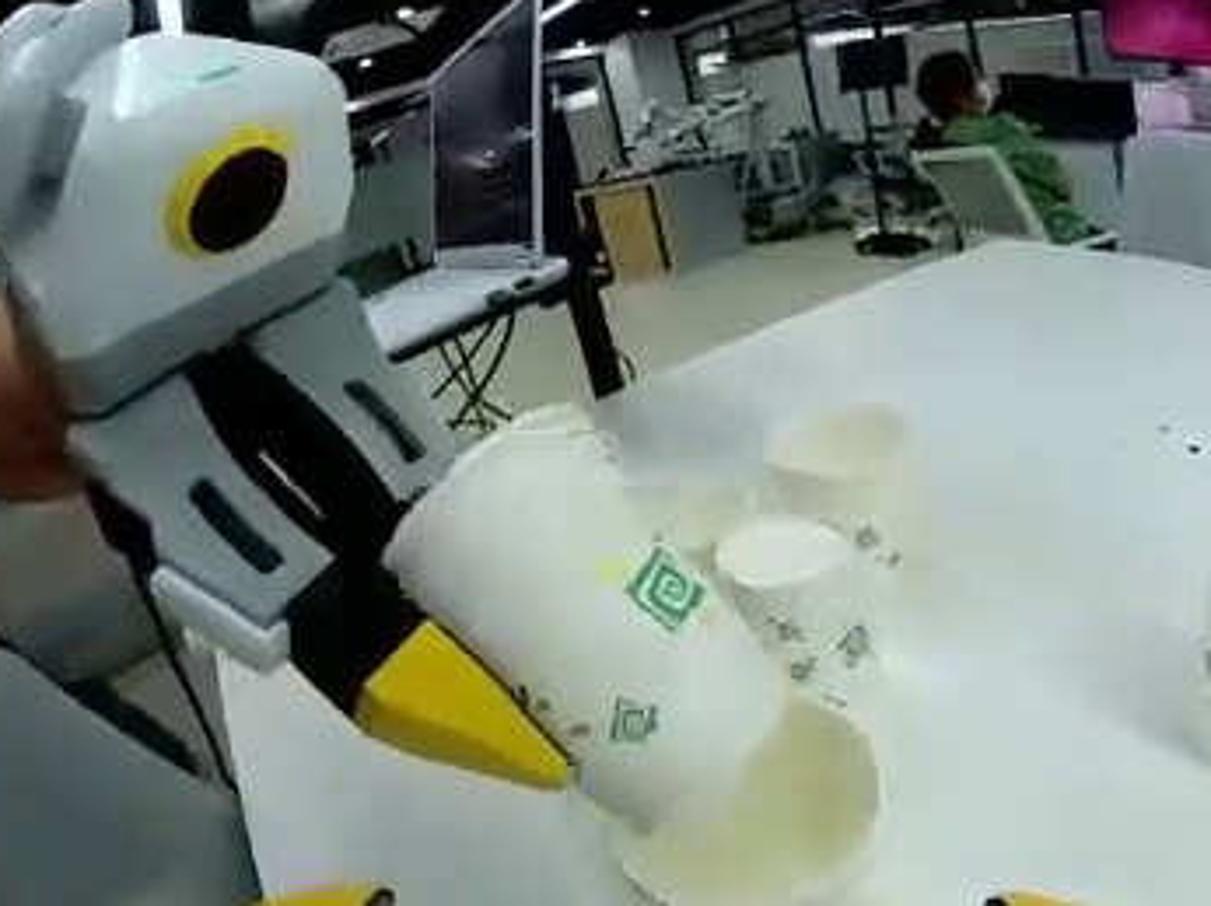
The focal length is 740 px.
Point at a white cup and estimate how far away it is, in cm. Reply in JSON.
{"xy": [792, 571], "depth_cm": 27.0}
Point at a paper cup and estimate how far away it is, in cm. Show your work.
Pixel: (526, 554)
Endpoints: (458, 459), (729, 799)
Span in pixels = √((729 − 458)² + (799 − 459)²) = 435 px
Real span ≈ 9.1 cm
Depth = focal length × real span / span in pixels = 740 × 9.1 / 435 = 15.5 cm
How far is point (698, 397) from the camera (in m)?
0.676
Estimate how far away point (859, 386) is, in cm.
62.1
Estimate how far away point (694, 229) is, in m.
4.572
